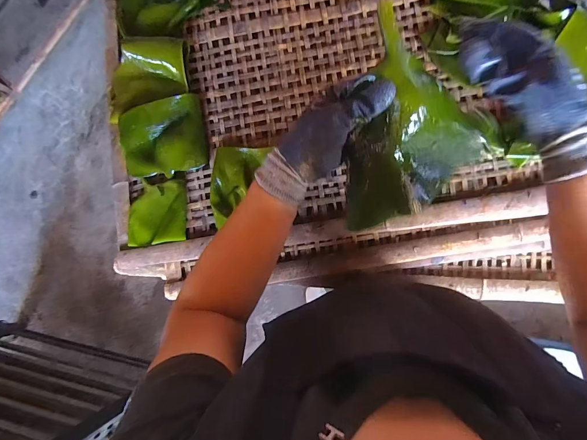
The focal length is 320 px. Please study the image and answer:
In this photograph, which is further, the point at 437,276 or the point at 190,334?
the point at 437,276

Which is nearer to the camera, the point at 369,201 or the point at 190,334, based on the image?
the point at 190,334

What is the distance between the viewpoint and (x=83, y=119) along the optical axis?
192.4cm

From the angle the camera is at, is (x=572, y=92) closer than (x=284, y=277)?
Yes

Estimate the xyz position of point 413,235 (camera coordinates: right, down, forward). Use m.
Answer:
(0.223, 0.030, 0.598)

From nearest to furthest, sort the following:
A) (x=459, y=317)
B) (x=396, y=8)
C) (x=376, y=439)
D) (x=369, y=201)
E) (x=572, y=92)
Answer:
(x=376, y=439) < (x=459, y=317) < (x=572, y=92) < (x=369, y=201) < (x=396, y=8)

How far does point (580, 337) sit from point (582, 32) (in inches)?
18.59

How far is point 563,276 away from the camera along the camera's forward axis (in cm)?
35.7

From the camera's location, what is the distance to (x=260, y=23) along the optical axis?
24.14 inches

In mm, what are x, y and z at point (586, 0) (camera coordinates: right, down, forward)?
(478, -357, 528)

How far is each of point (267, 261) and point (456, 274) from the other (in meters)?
0.447

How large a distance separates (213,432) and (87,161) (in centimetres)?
212.3

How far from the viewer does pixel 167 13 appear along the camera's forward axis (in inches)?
25.36

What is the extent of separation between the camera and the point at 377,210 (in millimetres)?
430

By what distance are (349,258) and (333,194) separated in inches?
5.35

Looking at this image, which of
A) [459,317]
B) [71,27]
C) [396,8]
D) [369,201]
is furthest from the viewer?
[71,27]

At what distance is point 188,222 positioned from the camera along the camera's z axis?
594 millimetres

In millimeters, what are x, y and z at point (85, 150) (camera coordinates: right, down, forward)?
(-1217, -404, 1899)

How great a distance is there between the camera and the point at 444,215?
0.537m

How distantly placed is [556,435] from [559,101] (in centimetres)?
28.8

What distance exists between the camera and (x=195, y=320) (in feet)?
1.112

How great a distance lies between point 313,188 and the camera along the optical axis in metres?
0.573

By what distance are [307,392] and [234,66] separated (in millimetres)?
579
